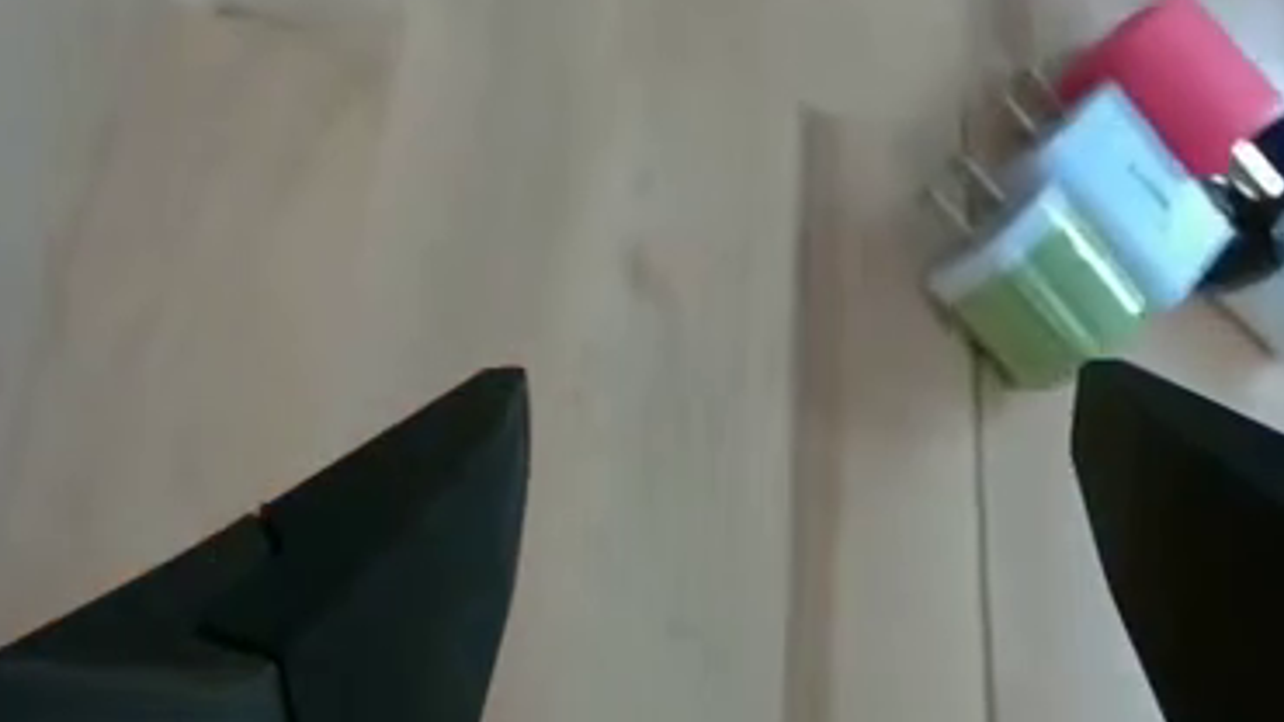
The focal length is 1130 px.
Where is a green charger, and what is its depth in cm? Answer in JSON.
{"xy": [1042, 296], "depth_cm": 22.6}
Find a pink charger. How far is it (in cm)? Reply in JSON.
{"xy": [1171, 57], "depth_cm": 26.5}
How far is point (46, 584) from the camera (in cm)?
16.7
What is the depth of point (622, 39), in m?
0.243
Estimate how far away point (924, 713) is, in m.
0.216
